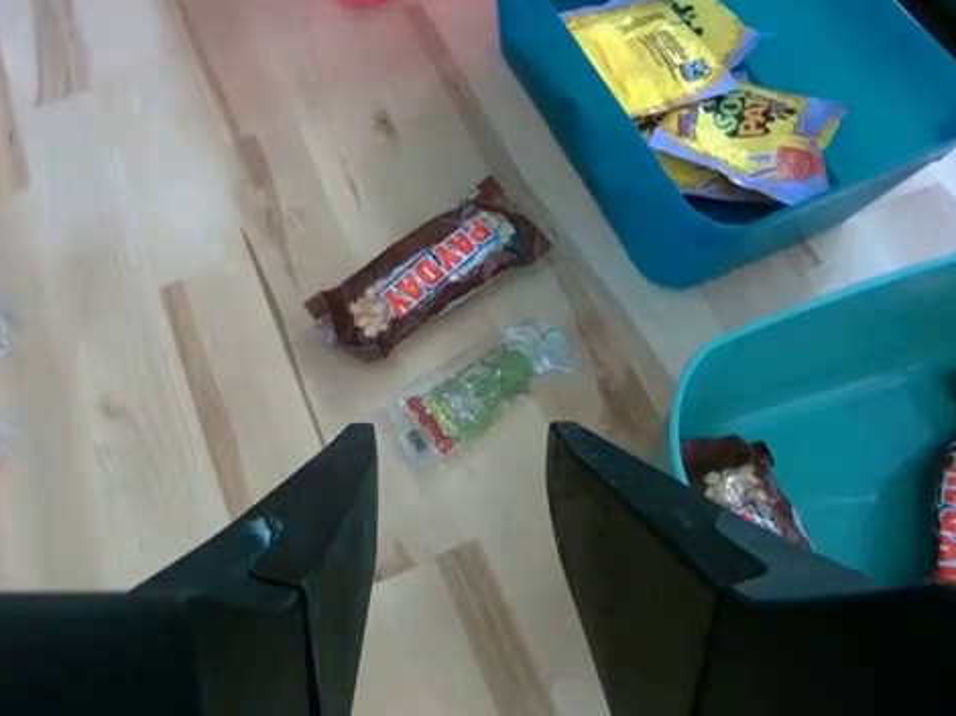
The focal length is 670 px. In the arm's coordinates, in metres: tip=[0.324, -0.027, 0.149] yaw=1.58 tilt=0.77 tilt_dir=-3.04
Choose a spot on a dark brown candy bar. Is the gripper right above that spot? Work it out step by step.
Dark brown candy bar: pixel (729, 462)
Where the gripper would land: (479, 559)
Error right in the picture: about 0.090 m
Error up in the picture: about 0.030 m
Picture right, in the arm's axes = (cos(yaw), sin(yaw)) = (cos(1.58), sin(1.58)) = (-0.009, 1.000)
Picture up, in the arm's axes = (-sin(yaw), cos(yaw)) = (-1.000, -0.009)
Move = error right * picture right + error up * picture up = 0.090 * (-0.009, 1.000) + 0.030 * (-1.000, -0.009) = (-0.031, 0.090) m
Goal = tip + move = (0.324, -0.027) + (-0.031, 0.090) = (0.293, 0.063) m
Distance to move = sqrt((-0.031)^2 + 0.090^2) = 0.095 m
Lined up (within 0.02 m)? 0.095 >= 0.02, so no
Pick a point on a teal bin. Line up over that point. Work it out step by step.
Teal bin: pixel (847, 51)
Where the gripper would land: (479, 559)
Error right in the picture: about 0.164 m
Error up in the picture: about 0.203 m
Picture right, in the arm's axes = (cos(yaw), sin(yaw)) = (cos(1.58), sin(1.58)) = (-0.009, 1.000)
Picture up, in the arm's axes = (-sin(yaw), cos(yaw)) = (-1.000, -0.009)
Move = error right * picture right + error up * picture up = 0.164 * (-0.009, 1.000) + 0.203 * (-1.000, -0.009) = (-0.204, 0.162) m
Goal = tip + move = (0.324, -0.027) + (-0.204, 0.162) = (0.120, 0.135) m
Distance to move = sqrt((-0.204)^2 + 0.162^2) = 0.260 m
Lined up before the move (within 0.02 m)? 0.260 >= 0.02, so no
